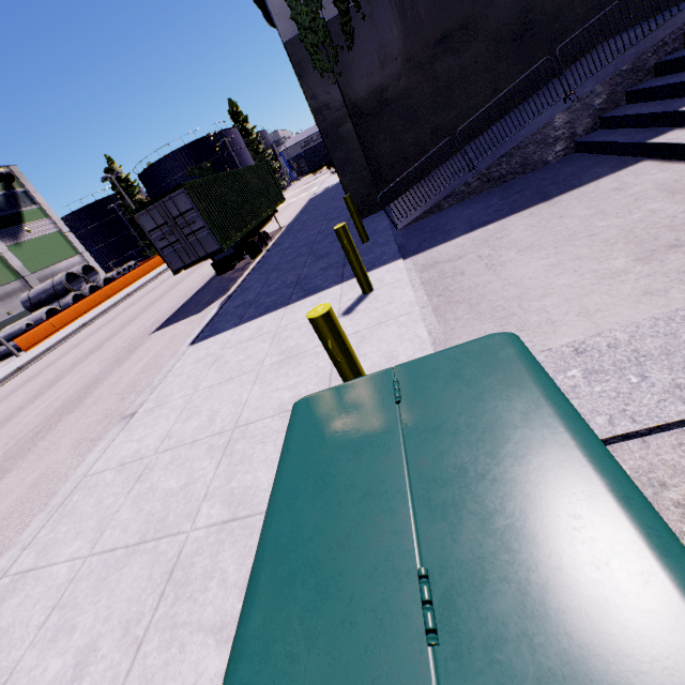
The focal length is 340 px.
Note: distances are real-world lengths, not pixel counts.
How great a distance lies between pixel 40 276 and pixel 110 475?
4200 cm

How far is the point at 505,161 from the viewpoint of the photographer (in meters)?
7.54

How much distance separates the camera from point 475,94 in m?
9.77

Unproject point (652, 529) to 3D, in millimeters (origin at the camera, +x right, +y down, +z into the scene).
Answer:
(784, 472, 866)

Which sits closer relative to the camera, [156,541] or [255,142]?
[156,541]

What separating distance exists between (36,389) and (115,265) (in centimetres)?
5844

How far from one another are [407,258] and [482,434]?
5.60 metres

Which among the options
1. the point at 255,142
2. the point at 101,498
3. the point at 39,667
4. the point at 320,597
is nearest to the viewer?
the point at 320,597

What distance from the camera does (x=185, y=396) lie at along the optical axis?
18.1 feet

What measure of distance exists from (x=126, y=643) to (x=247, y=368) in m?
3.42

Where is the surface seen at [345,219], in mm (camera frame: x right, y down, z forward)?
(97, -4453, 12445)

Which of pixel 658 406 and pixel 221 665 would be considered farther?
pixel 658 406

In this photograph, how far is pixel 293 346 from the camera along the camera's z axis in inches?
210

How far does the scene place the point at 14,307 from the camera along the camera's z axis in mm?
31703

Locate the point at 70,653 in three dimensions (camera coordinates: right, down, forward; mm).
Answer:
(-2024, 2310, 2545)

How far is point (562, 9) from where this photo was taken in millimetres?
8781

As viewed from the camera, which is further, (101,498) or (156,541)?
(101,498)

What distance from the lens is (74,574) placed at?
323 cm

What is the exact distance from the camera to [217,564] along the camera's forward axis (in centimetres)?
263

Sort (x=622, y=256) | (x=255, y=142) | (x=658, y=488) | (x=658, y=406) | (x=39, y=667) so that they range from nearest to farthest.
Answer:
(x=658, y=488)
(x=658, y=406)
(x=39, y=667)
(x=622, y=256)
(x=255, y=142)

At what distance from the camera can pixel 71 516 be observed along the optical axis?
4.07 metres

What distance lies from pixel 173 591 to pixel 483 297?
4.20m

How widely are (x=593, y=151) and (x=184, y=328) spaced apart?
11.1 metres
